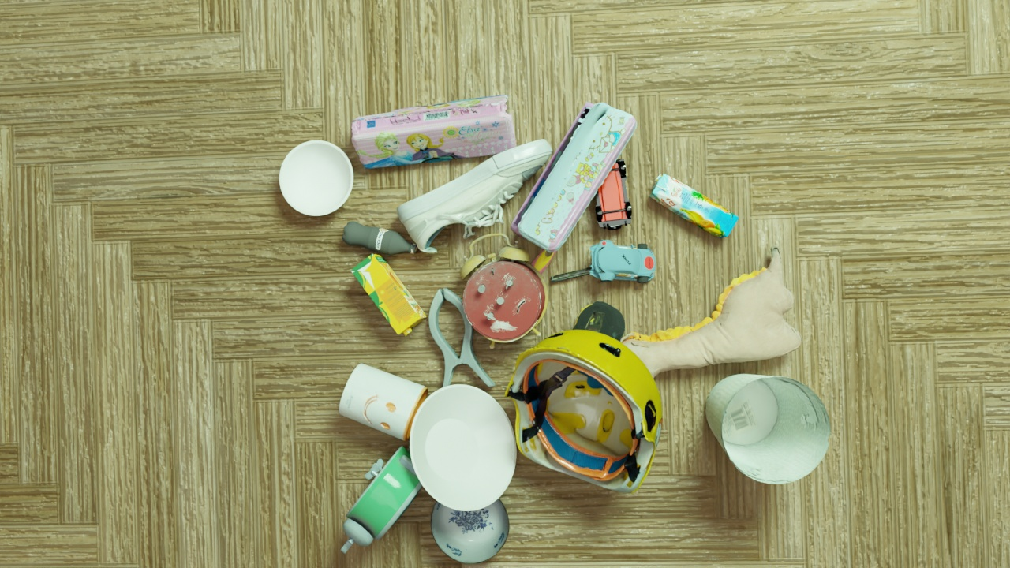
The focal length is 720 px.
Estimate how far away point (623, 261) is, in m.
1.014
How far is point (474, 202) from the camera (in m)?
0.996
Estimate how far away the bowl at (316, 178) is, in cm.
107.6
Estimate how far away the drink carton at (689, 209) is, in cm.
103.6
